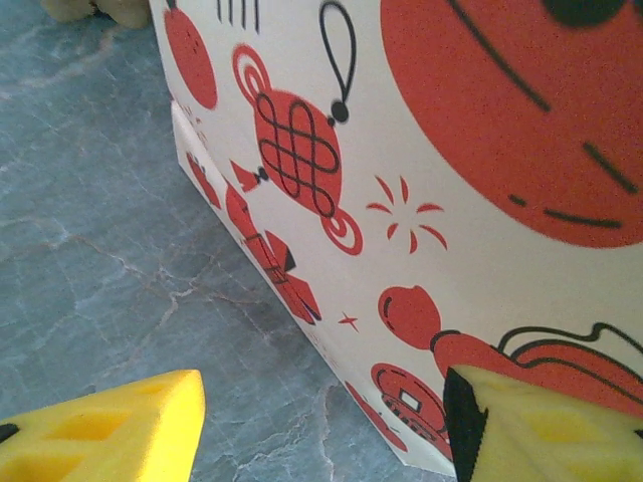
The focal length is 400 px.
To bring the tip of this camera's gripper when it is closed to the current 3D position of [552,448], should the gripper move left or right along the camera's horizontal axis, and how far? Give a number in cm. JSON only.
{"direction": "right", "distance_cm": 3.3}

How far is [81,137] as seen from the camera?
231 mm

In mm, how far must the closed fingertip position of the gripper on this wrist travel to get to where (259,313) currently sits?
126

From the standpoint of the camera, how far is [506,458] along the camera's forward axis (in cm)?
6.2

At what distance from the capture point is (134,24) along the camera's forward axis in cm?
26.5

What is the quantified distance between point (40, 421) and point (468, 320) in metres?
0.091

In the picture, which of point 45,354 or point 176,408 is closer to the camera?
point 176,408

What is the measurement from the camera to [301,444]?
0.196m

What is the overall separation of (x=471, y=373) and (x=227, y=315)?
151 mm

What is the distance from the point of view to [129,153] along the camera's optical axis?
9.21 inches

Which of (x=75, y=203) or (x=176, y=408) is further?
(x=75, y=203)

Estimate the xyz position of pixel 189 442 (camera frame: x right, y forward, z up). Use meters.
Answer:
(-0.028, 0.086, -0.044)

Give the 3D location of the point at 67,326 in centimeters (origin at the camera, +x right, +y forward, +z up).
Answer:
(-12.2, 19.2, -4.2)

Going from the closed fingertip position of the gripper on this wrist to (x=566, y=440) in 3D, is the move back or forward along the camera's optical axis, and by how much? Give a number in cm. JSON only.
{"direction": "back", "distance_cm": 2.7}

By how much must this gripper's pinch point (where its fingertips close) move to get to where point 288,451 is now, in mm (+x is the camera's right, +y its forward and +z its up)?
(-15, 100, -68)

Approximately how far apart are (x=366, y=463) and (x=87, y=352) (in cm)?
14.8

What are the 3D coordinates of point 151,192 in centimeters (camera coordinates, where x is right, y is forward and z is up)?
(-9.6, 22.8, 2.9)

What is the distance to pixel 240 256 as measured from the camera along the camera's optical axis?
226 millimetres

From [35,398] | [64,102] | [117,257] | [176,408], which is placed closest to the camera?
[176,408]

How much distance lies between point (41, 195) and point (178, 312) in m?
0.100

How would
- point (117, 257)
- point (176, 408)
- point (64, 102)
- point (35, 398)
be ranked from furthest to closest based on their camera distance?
point (64, 102) > point (117, 257) > point (35, 398) > point (176, 408)

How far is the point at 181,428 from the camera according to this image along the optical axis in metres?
0.082

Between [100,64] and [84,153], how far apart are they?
0.222 feet

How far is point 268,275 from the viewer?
20.5cm

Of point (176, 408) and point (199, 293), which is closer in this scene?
point (176, 408)

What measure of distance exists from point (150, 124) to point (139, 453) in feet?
0.729

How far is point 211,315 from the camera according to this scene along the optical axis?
209 mm
